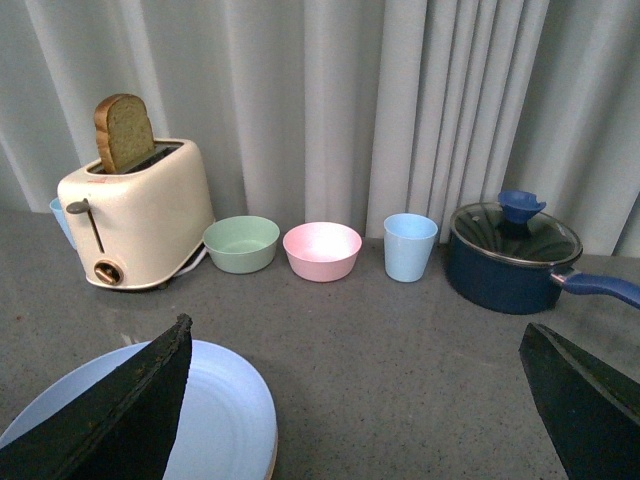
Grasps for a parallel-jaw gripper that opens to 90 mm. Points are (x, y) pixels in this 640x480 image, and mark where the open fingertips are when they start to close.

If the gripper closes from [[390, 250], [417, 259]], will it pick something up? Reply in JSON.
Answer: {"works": false, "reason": "too_narrow"}

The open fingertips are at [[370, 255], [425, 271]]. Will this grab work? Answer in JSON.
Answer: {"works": false, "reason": "misses"}

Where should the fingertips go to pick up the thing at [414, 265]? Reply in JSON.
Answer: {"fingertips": [[377, 247], [431, 262]]}

